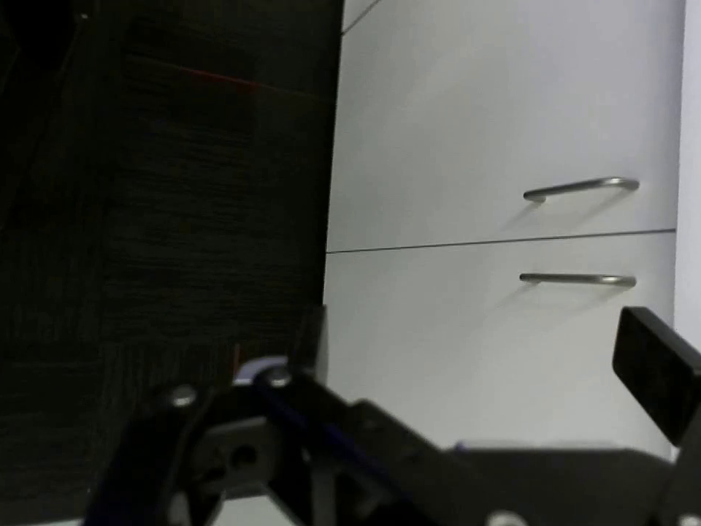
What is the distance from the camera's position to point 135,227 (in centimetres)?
107.7

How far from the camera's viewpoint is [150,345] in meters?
1.097

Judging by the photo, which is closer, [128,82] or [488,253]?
[488,253]

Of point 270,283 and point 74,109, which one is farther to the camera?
point 270,283

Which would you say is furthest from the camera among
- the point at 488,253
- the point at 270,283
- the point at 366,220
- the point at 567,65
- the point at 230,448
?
the point at 270,283

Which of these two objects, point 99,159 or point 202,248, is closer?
point 99,159

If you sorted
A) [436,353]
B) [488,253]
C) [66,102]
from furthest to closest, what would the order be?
[66,102] → [436,353] → [488,253]

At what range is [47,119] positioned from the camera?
941mm

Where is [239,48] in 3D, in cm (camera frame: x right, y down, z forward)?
(-23.4, -45.6, 115.1)

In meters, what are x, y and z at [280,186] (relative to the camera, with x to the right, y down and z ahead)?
(-0.155, -0.169, 1.192)

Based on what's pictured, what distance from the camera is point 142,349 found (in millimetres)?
1091

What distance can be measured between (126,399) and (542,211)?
0.906 meters

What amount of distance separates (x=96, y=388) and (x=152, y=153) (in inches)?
18.62

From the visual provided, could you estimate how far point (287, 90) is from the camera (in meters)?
1.194

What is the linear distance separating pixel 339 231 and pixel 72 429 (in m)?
0.636

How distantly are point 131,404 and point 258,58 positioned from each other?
0.767m

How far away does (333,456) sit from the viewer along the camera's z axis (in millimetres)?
90

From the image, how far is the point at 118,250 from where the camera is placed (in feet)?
3.498

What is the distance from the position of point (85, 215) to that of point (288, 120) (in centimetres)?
45.8

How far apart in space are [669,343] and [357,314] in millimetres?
801

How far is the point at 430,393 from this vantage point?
684 mm

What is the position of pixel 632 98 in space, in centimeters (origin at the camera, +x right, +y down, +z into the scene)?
(23.4, -13.7, 43.8)

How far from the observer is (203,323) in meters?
1.136
